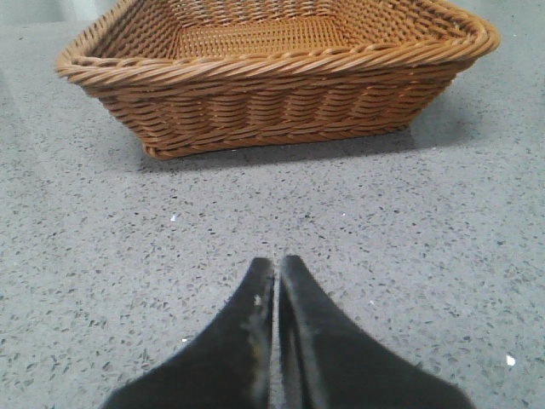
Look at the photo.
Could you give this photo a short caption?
An empty wicker basket sits on a speckled grey surface.
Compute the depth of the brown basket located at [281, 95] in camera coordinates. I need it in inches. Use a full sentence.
The camera sees the brown basket located at [281, 95] at a depth of 8.8 inches.
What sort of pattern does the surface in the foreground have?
Fine grey and white speckles
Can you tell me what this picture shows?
A brown woven basket with nothing visible inside rests on a speckled grey surface, with the blurry dark tips of a gripper at the bottom of the view.
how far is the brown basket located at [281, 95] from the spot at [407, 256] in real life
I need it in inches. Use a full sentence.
The estimated distance from the brown basket located at [281, 95] to the spot at [407, 256] is 4.1 inches.
